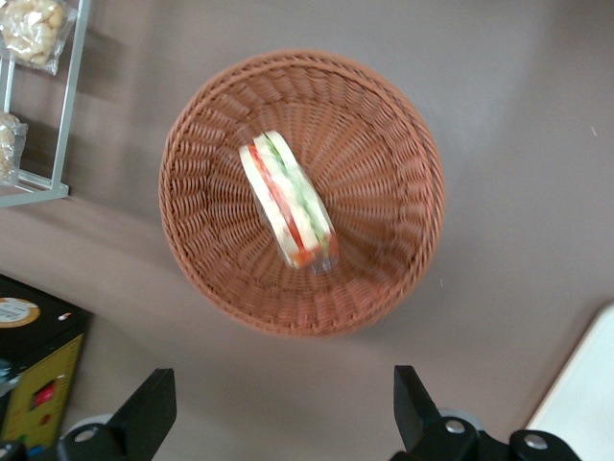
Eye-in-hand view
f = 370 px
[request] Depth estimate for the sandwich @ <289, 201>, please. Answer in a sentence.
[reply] The photo places the sandwich @ <289, 201> at a depth of 13.0 inches.
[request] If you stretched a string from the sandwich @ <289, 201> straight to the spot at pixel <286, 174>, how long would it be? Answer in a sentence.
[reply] The actual distance between the sandwich @ <289, 201> and the spot at pixel <286, 174> is close to 1.1 inches.
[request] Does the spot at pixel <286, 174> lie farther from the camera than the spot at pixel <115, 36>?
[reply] Nope
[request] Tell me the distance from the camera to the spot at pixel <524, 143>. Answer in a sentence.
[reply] Judging by eye, the spot at pixel <524, 143> is 15.5 inches from the camera.
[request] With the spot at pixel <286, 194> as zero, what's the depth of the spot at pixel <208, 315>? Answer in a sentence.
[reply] Relative to the spot at pixel <286, 194>, the spot at pixel <208, 315> is further back by 5.7 inches.
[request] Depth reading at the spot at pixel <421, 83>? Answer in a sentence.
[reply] The distance from the camera to the spot at pixel <421, 83> is 15.5 inches.
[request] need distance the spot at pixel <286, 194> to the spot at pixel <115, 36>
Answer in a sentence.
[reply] The straight-line distance between the spot at pixel <286, 194> and the spot at pixel <115, 36> is 11.2 inches.
